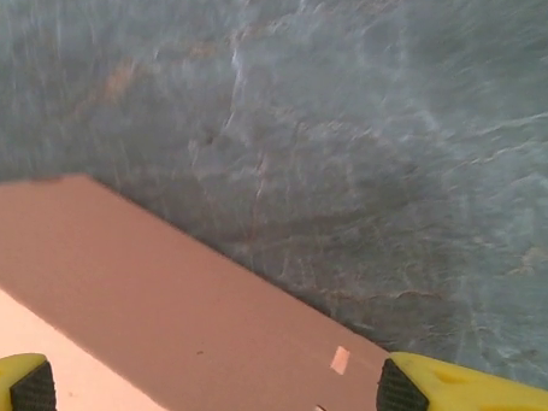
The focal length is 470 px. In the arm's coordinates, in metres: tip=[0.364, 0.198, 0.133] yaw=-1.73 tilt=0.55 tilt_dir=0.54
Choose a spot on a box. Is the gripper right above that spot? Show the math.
Box: pixel (201, 381)
Spot straight below the gripper: (314, 269)
Offset right in the picture ≈ -0.015 m
Offset up in the picture ≈ -0.016 m
Picture right, in the arm's axes = (cos(yaw), sin(yaw)) = (cos(-1.73), sin(-1.73)) = (-0.159, -0.987)
Picture up, in the arm's axes = (-sin(yaw), cos(yaw)) = (0.987, -0.159)
Move = offset right · picture right + offset up · picture up = -0.015 · (-0.159, -0.987) + (-0.016) · (0.987, -0.159) = (-0.013, 0.017) m
New position = tip + move = (0.364, 0.198) + (-0.013, 0.017) = (0.351, 0.215) m
Distance to move = √((-0.013)² + 0.017²) = 0.021 m
Lined up (within 0.02 m)? 0.021 ≥ 0.02, so no
